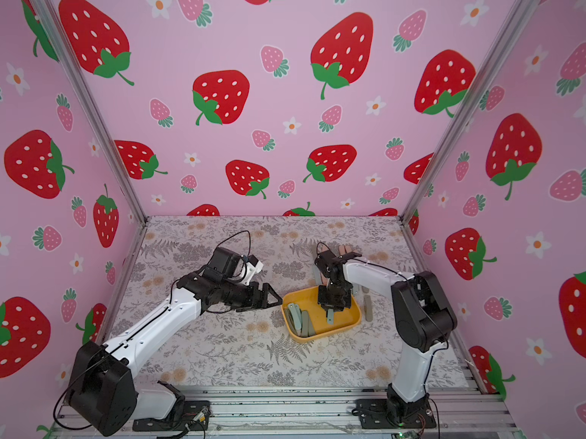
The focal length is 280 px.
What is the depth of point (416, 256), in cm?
114.2
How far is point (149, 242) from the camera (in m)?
1.15
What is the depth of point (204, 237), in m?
1.17
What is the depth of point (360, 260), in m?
0.68
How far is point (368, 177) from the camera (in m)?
1.12
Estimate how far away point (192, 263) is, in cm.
108.2
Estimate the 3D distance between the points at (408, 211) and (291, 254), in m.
0.57
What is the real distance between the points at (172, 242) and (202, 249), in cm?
13.7
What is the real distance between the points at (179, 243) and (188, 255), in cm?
7.9
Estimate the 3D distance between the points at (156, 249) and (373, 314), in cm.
85.9
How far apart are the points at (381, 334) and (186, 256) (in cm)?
75.9
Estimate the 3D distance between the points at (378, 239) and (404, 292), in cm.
68.8
